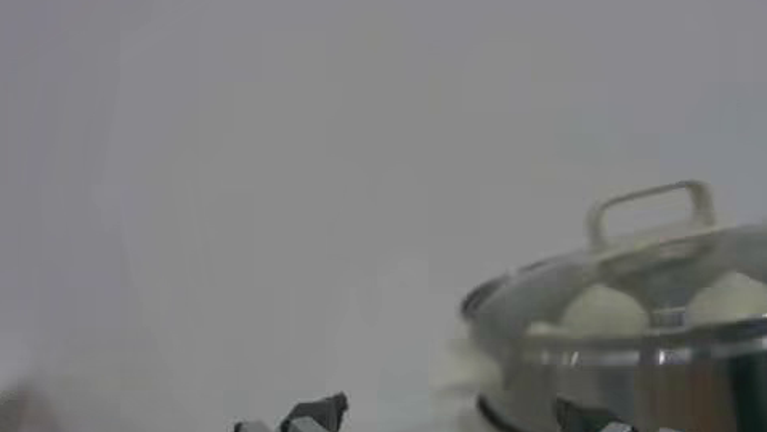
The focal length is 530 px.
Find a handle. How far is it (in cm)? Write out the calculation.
Position in the image: (693, 187)
Edge pixels: (585, 228), (711, 203)
Size in the image = sqrt((711 - 585)^2 + (228 - 203)^2) = 128 px
True size ≈ 17.9 cm
Distance = focal length * true size / size in the image = 530 * 17.9 / 128 = 74.1 cm
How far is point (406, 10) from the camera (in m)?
0.648
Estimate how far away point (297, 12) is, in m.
0.628
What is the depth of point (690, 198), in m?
0.716
